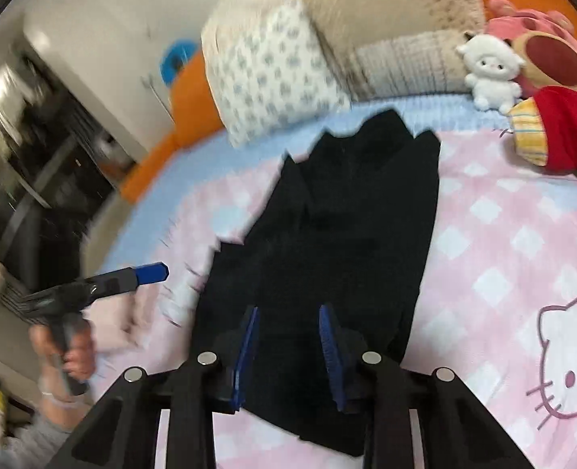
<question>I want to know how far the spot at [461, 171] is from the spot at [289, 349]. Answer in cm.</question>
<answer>Approx. 30.9 centimetres.</answer>
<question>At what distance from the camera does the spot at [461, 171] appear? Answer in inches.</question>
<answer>Approx. 10.6 inches.</answer>
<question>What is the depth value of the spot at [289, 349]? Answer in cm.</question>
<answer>Approx. 21.4 centimetres.</answer>
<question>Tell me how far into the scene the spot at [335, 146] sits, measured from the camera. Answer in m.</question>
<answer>Approx. 0.403 metres.</answer>
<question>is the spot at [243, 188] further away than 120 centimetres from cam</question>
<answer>No.</answer>
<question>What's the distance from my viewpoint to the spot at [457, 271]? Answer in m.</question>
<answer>Approx. 0.196 metres.</answer>
